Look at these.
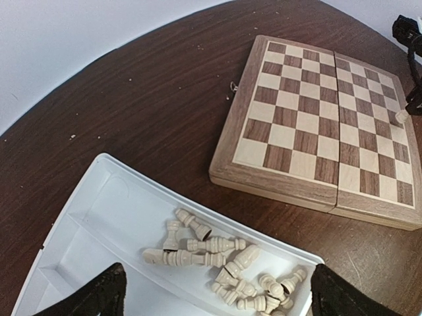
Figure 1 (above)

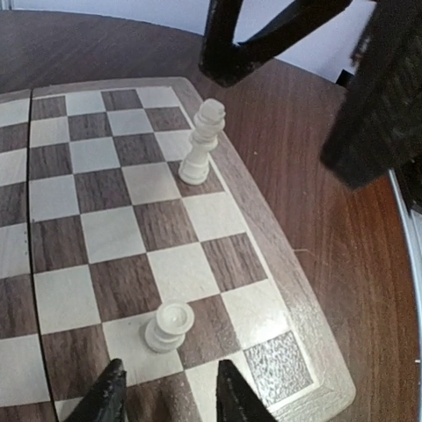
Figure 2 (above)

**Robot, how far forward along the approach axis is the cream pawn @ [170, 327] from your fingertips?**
1.4 centimetres.

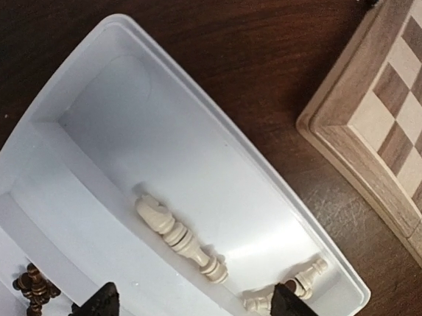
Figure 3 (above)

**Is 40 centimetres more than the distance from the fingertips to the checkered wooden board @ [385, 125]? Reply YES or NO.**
YES.

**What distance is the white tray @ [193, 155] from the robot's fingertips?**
9.4 centimetres.

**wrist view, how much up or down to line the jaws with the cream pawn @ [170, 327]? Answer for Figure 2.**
Up by 0.9 centimetres.

